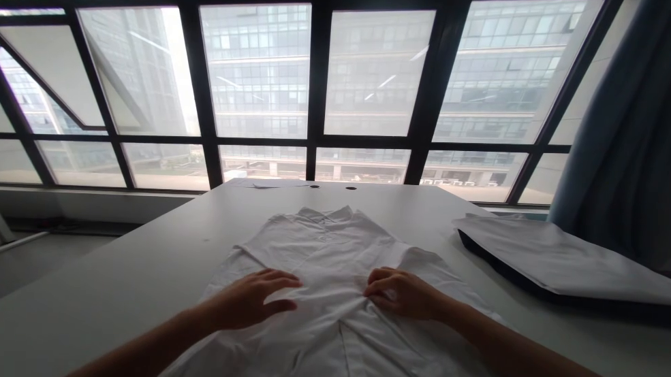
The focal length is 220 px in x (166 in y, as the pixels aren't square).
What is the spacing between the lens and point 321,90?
150.7 centimetres

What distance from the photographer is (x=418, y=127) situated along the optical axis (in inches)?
65.74

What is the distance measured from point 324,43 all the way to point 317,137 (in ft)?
2.511

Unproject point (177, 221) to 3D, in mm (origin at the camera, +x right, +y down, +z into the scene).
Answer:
(-546, 153, 684)

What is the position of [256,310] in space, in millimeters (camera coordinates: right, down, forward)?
(-109, 223, 286)

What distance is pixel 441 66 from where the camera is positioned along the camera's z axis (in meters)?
1.576

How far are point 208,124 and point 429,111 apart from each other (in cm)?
165.7

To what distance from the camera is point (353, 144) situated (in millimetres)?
1783

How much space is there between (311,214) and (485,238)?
0.481m

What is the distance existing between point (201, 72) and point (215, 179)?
1.086 m

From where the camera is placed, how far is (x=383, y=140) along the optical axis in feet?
5.969

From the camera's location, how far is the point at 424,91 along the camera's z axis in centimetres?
159.3

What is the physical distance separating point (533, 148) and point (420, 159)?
3.049 ft

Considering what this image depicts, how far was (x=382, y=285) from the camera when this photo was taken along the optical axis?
15.05 inches

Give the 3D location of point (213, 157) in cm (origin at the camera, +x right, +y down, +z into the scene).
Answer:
(-105.7, -35.8, 175.0)

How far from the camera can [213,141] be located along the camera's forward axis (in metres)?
1.676

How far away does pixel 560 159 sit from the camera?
2.831 metres
